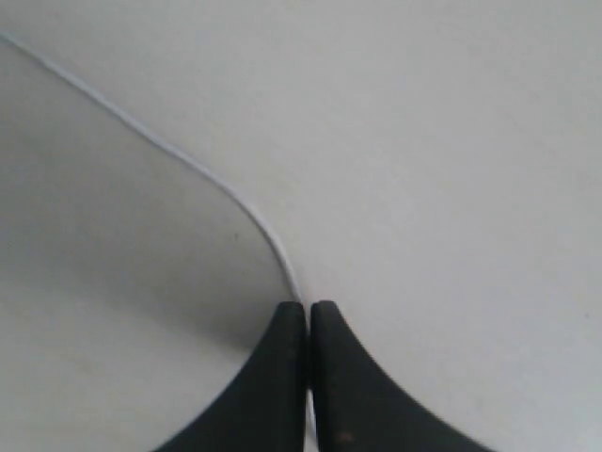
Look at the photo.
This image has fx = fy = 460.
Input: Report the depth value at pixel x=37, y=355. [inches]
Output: 5.1 in
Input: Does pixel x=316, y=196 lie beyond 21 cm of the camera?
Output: Nope
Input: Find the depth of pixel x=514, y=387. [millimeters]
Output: 145 mm
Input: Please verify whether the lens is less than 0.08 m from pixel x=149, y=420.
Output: Nope
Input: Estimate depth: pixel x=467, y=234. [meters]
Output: 0.147 m
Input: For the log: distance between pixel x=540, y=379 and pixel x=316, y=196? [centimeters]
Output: 9.0 cm
